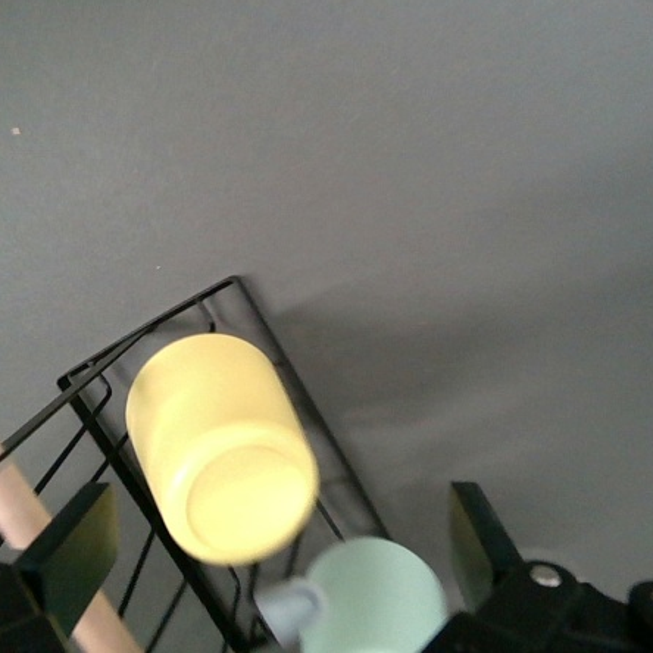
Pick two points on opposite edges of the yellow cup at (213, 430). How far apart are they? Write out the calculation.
Actual span ≈ 9.8 cm
Edges: (175, 341), (267, 555)
Apparent span = √((267 - 175)² + (555 - 341)²) = 233 px
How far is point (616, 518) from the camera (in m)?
0.367
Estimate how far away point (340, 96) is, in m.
0.321
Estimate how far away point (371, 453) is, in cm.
36.3
